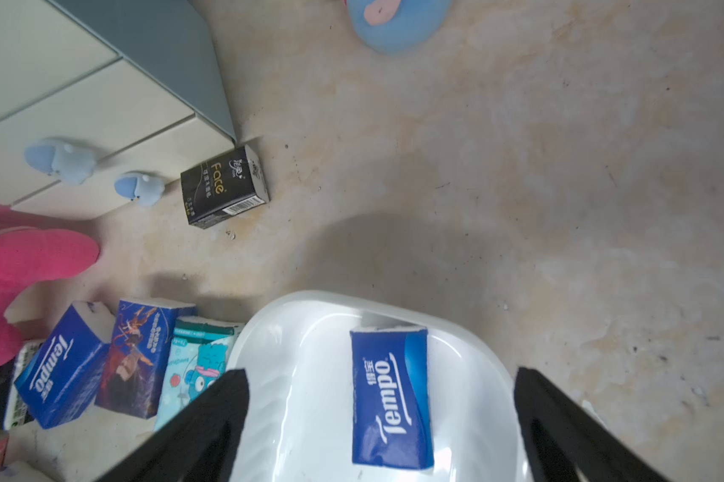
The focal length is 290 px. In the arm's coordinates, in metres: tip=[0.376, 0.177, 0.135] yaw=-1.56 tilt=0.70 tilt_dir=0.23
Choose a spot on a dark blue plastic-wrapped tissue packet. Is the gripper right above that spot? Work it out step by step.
Dark blue plastic-wrapped tissue packet: pixel (389, 352)
Spot straight below the gripper: (396, 343)
Error right in the picture ≈ -0.004 m
Error up in the picture ≈ -0.005 m
Picture right, in the arm's axes = (cos(yaw), sin(yaw)) = (cos(-1.56), sin(-1.56)) = (0.011, -1.000)
Picture up, in the arm's axes = (-sin(yaw), cos(yaw)) = (1.000, 0.011)
Move = error right · picture right + error up · picture up = -0.004 · (0.011, -1.000) + (-0.005) · (1.000, 0.011) = (-0.005, 0.004) m
New position = tip + move = (0.376, 0.177) + (-0.005, 0.004) = (0.371, 0.181) m
Length of the move = √((-0.005)² + 0.004²) = 0.006 m
Lined up (within 0.02 m)? 0.006 < 0.02, so yes
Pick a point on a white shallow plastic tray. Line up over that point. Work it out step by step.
White shallow plastic tray: pixel (293, 345)
Spot straight below the gripper: (396, 343)
Error right in the picture ≈ -0.080 m
Error up in the picture ≈ -0.007 m
Picture right, in the arm's axes = (cos(yaw), sin(yaw)) = (cos(-1.56), sin(-1.56)) = (0.011, -1.000)
Picture up, in the arm's axes = (-sin(yaw), cos(yaw)) = (1.000, 0.011)
Move = error right · picture right + error up · picture up = -0.080 · (0.011, -1.000) + (-0.007) · (1.000, 0.011) = (-0.008, 0.080) m
New position = tip + move = (0.376, 0.177) + (-0.008, 0.080) = (0.368, 0.257) m
Length of the move = √((-0.008)² + 0.080²) = 0.080 m
Lined up to begin with (within 0.02 m)? 0.080 ≥ 0.02, so no
